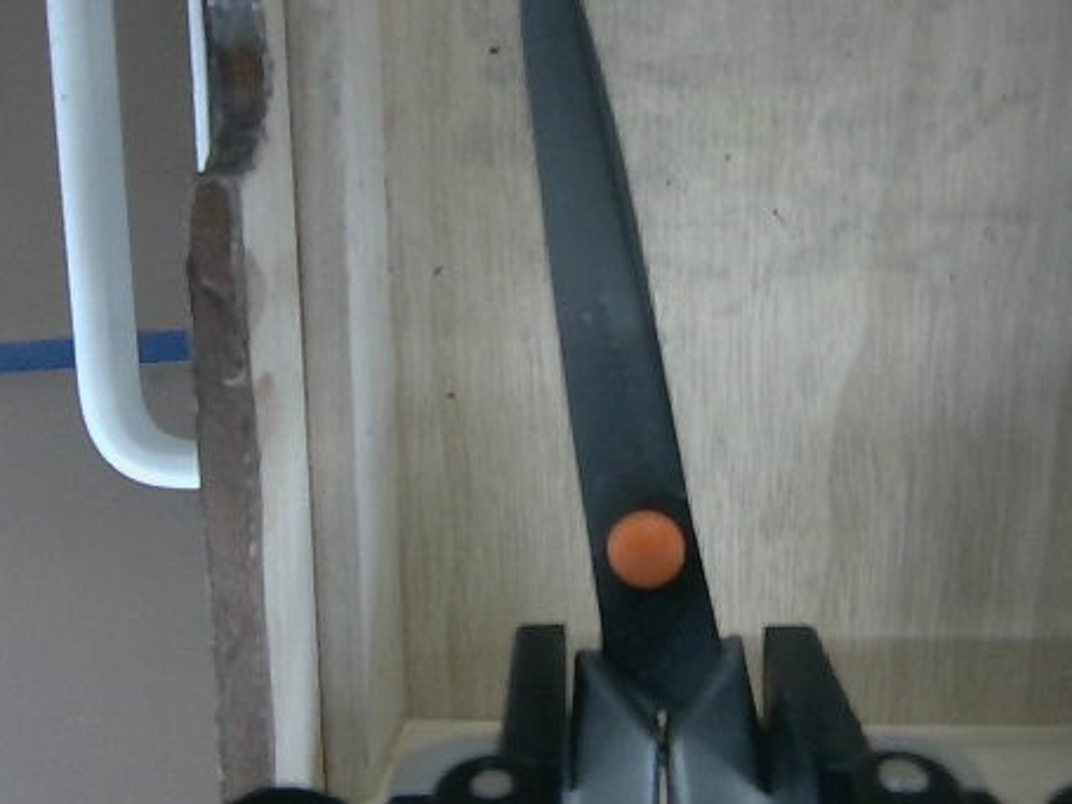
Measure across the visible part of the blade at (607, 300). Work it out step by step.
True span: about 1.1 cm
Edges: (558, 310), (646, 293)
Span in the image = sqrt((646 - 558)^2 + (310 - 293)^2) = 90 px
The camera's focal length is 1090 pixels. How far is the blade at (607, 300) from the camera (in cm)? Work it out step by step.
Depth = focal length * true span / span in the image = 1090 * 1.1 / 90 = 13.3 cm
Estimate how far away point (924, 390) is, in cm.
24.3
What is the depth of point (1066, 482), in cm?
24.8
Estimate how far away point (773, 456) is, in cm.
24.4
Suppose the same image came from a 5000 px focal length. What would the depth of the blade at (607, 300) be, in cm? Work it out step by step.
Depth = focal length * true span / span in the image = 5000 * 1.1 / 90 = 61.1 cm
